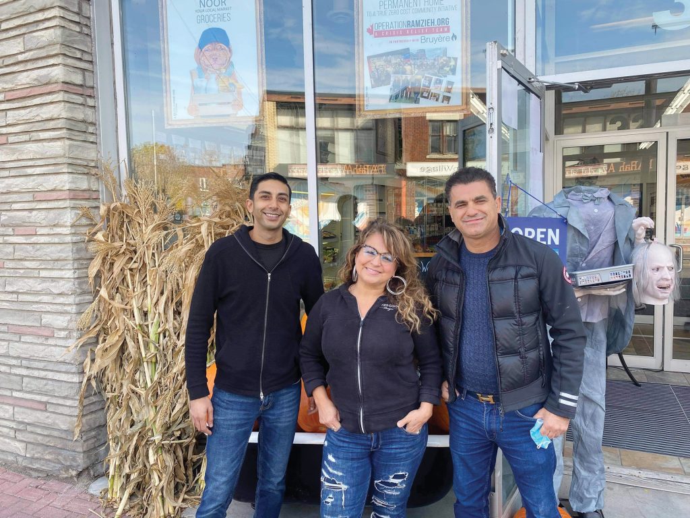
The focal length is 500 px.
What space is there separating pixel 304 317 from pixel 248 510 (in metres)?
1.25

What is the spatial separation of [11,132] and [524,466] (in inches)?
150

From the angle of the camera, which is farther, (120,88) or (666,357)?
(666,357)

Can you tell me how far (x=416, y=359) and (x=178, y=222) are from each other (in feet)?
7.06

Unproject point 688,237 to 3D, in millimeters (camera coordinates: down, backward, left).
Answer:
(-227, -5203, -3556)

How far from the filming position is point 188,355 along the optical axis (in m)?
2.29

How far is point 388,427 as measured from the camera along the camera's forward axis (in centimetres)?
203

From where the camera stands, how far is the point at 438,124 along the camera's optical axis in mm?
3629

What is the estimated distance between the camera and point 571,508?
295 cm

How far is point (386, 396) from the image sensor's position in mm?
2025

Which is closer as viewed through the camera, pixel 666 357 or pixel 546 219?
pixel 546 219

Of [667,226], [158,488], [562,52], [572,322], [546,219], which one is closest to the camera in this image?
[572,322]

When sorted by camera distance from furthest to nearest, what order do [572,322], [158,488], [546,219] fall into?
[158,488] → [546,219] → [572,322]

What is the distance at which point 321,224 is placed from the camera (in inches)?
141

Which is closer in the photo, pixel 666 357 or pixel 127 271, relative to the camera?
pixel 127 271

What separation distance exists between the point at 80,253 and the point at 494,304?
9.03 ft

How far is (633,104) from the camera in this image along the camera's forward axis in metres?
5.12

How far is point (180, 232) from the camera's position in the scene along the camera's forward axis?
11.1ft

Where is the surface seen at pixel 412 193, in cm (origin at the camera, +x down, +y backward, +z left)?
(-49, -372, -50)

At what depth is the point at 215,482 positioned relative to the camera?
232 centimetres

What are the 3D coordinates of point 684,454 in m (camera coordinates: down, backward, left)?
(1.37, -3.52, -2.38)

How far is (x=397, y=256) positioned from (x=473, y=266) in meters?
0.32

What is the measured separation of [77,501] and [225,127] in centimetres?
273
